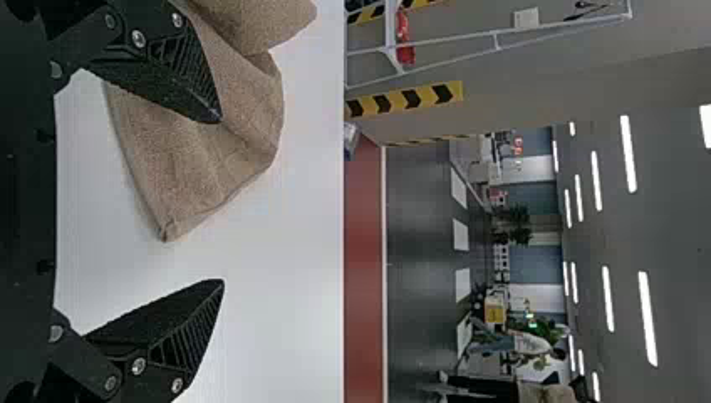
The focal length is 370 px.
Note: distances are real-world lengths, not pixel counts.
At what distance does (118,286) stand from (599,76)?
7.493 ft

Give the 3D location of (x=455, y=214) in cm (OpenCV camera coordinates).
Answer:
(179.2, 27.1, 693.1)

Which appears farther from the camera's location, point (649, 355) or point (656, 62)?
point (649, 355)

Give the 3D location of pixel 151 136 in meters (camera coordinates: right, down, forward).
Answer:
(-0.146, -0.044, 0.253)

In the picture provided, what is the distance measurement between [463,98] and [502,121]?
49.8 cm

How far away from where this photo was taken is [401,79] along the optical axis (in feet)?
7.21

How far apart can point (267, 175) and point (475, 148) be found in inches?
279.94

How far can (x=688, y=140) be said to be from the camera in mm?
3654

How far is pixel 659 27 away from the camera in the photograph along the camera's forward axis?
5.621ft

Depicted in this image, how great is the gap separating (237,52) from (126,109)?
103 millimetres

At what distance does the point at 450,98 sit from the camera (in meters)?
2.14

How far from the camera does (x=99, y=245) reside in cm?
22.9

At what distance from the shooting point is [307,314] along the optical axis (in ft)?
1.45

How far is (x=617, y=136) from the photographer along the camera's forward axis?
236.75 inches

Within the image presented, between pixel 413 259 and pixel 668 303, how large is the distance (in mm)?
3221

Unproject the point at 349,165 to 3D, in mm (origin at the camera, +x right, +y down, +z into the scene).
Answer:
(-80, -240, 2547)

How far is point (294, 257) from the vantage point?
427mm

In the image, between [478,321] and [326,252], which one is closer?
[326,252]

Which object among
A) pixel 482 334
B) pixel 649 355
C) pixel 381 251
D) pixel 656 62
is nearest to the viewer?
pixel 656 62

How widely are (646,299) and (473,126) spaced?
14.308 ft

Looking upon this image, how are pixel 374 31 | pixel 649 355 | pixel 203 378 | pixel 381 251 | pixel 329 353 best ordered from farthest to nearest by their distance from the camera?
pixel 649 355
pixel 381 251
pixel 374 31
pixel 329 353
pixel 203 378

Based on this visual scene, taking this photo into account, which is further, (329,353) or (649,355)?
(649,355)

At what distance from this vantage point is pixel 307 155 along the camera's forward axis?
47.0 centimetres
